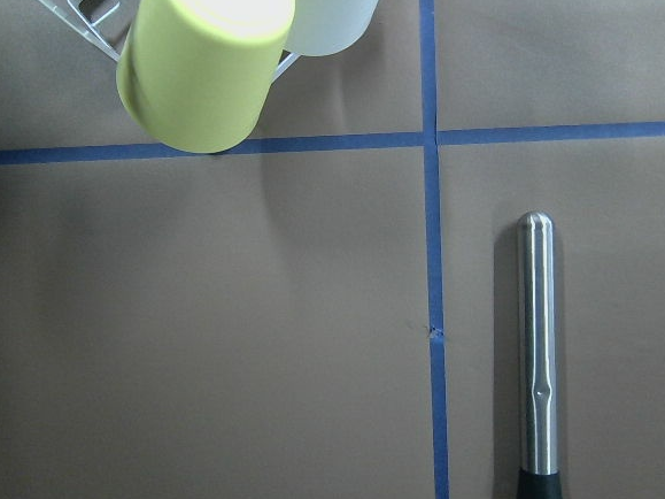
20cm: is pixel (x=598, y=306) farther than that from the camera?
yes
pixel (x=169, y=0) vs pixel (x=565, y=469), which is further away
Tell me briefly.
That's pixel (x=565, y=469).
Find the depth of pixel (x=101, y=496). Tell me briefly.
Close to 37.2cm.
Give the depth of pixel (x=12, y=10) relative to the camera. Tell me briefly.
It's roughly 36.0cm from the lens.
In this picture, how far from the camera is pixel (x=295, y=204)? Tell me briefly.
About 36.6cm from the camera.
